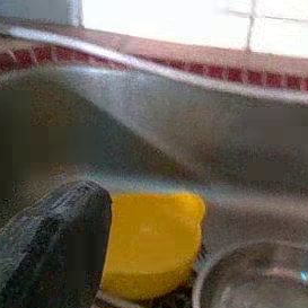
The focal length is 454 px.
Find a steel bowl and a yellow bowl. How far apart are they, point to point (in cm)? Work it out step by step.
Steel bowl: at (292, 299), depth ≈ 39.5 cm
Yellow bowl: at (145, 244), depth ≈ 36.2 cm
Gap in the image plane ≈ 13.4 cm
Depth gap = 39.5 − 36.2 = 3.3 cm
Total distance = √(gap in the image plane² + depth gap²) = √(13.4² + 3.3²) = 13.8 cm
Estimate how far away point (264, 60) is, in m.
0.467
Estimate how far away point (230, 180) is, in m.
0.469
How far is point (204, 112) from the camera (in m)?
0.436
